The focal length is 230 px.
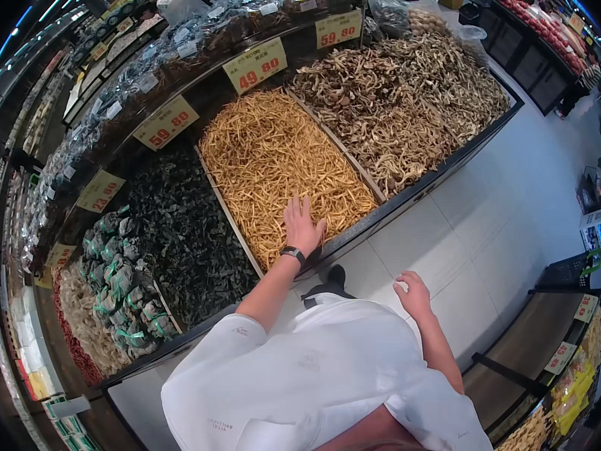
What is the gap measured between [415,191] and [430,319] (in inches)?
15.82

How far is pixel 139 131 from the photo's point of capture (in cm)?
58.5

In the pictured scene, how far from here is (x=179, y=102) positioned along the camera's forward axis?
0.595m

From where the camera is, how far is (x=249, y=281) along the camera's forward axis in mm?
699

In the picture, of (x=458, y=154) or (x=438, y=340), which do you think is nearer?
(x=438, y=340)

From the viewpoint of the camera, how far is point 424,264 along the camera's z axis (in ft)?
5.022

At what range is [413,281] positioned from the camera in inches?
21.83

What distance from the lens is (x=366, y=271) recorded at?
1.539 m

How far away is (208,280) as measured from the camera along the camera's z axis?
701mm

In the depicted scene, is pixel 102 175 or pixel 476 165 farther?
pixel 476 165

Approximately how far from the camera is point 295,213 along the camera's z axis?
63.9 centimetres

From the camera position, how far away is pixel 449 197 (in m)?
1.425

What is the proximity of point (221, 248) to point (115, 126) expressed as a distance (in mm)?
570

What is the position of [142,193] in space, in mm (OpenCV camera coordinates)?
(-543, -112, 650)

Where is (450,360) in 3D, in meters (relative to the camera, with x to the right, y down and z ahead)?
(0.347, 0.310, 0.381)

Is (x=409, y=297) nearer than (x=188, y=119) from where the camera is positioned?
Yes

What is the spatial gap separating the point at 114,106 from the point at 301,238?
72.8 centimetres

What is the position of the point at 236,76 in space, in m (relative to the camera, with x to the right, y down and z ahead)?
(-0.216, -0.496, 0.629)

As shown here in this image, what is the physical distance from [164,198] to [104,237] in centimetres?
38.7

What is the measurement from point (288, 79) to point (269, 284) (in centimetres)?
75.5

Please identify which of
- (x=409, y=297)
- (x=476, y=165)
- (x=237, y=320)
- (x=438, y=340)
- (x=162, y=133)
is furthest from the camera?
(x=476, y=165)

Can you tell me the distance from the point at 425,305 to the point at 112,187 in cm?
114.3

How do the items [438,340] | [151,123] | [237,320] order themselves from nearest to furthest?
[237,320]
[438,340]
[151,123]
